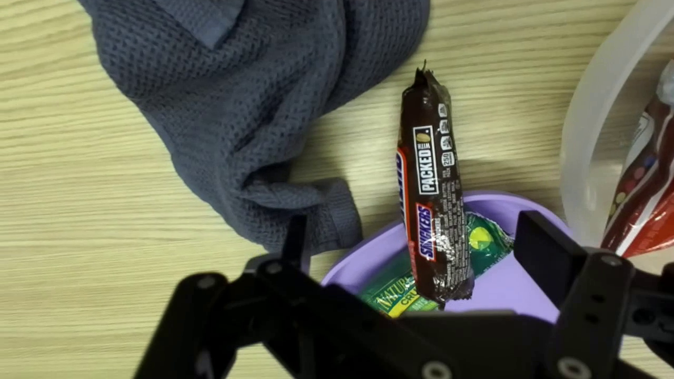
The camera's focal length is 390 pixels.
**What is the true 3D distance from the translucent bowl at [581, 132] to the dark grey cloth at [253, 95]? Answer in millimetres.**
158 mm

**Give me the depth of the green granola bar at [482, 242]. Answer in millimetres.**
251 mm

**Which one's nearer, the surface at [57, 217] or the translucent bowl at [581, 132]?**
the translucent bowl at [581, 132]

